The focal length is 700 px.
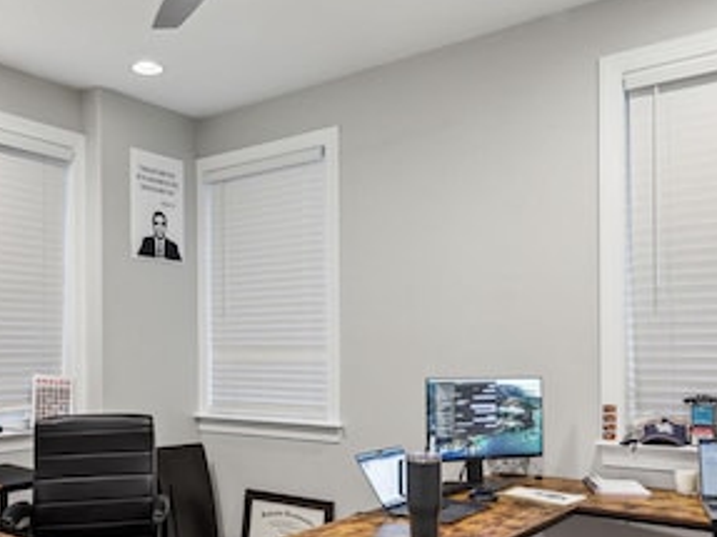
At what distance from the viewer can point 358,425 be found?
13.3ft

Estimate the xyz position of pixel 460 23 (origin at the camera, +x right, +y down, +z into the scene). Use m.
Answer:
(0.47, -1.19, 3.72)

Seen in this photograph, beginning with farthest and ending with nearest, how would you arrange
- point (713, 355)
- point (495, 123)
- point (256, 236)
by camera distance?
point (256, 236), point (495, 123), point (713, 355)

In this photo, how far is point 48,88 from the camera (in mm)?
4101

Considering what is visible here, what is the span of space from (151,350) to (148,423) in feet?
4.19

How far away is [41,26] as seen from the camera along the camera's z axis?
11.2 feet

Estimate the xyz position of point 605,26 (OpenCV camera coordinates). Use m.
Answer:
(1.10, -1.10, 3.57)

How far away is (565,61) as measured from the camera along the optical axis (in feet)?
11.9

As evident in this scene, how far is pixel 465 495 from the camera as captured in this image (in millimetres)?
2978

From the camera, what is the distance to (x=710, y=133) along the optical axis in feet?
10.9

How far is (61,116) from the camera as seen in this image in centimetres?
416

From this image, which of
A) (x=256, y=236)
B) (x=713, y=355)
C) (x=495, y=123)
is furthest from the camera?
(x=256, y=236)

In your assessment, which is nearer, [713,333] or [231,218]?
[713,333]

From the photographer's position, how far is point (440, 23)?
3.71 m

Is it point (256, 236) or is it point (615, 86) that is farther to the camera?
point (256, 236)

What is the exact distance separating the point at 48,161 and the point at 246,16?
159 cm

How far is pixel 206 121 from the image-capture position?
4914mm

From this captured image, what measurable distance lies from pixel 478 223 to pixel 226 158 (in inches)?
72.3

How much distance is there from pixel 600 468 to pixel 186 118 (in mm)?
3401

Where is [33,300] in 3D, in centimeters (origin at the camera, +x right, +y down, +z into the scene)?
(-192, 19, 390)

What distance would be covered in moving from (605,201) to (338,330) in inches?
62.7

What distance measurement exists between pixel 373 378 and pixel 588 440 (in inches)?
47.2

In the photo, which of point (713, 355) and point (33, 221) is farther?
point (33, 221)
